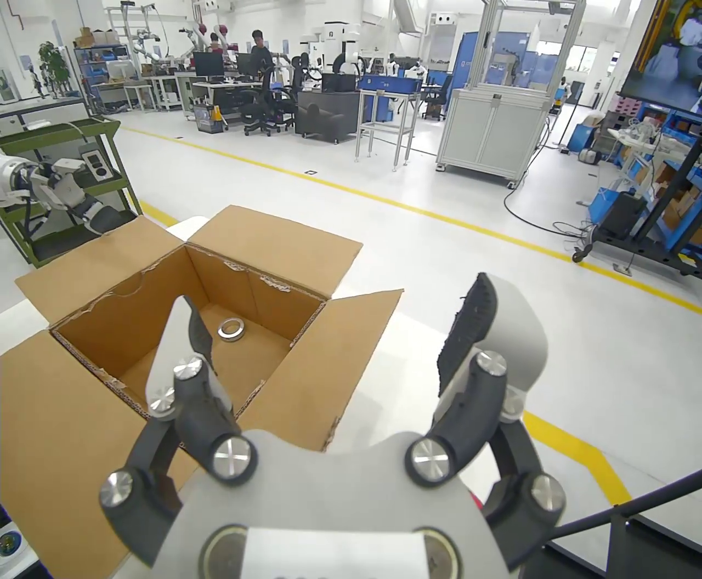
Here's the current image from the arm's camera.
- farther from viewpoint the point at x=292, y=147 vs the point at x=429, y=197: The point at x=292, y=147
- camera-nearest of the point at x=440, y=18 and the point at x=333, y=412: The point at x=333, y=412
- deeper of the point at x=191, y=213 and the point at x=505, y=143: The point at x=505, y=143
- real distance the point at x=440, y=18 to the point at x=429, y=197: 4.4 m
